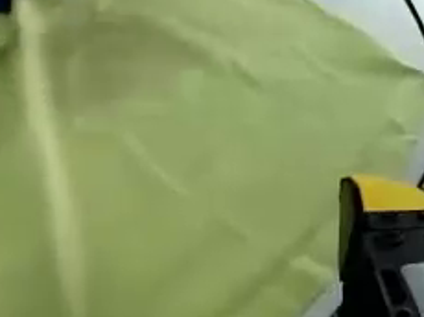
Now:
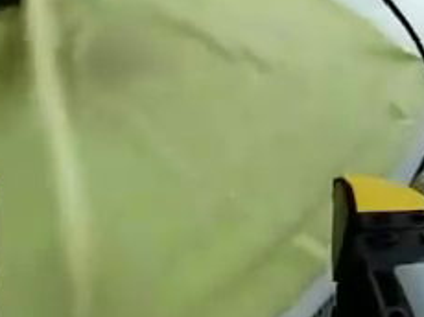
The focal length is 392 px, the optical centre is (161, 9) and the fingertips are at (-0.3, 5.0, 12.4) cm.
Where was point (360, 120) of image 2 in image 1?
[359, 136]
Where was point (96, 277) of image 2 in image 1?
[90, 296]
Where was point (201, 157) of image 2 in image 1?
[196, 177]
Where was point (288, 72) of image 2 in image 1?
[286, 88]
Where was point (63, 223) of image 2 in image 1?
[55, 243]
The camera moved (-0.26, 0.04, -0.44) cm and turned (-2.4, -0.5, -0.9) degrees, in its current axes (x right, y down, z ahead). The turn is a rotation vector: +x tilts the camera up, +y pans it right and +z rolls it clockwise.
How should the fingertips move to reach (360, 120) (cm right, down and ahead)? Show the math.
In image 1: (359, 136)
Lens distortion: too large to triangulate
Depth by eye ≈ 21.7 cm
Right of the camera ≈ 12.6 cm
Down from the camera ≈ 7.0 cm
Offset = (right, down, depth) − fingertips = (12.6, 7.0, 21.7) − (-0.3, 5.0, 12.4) = (12.9, 2.0, 9.3) cm
Is that point where the fingertips would close? no
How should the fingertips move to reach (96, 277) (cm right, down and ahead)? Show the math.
In image 1: (90, 296)
Lens distortion: too large to triangulate
Depth by eye ≈ 13.6 cm
Right of the camera ≈ -2.7 cm
Down from the camera ≈ 11.4 cm
Offset = (right, down, depth) − fingertips = (-2.7, 11.4, 13.6) − (-0.3, 5.0, 12.4) = (-2.4, 6.4, 1.2) cm
Is that point where the fingertips would close? no
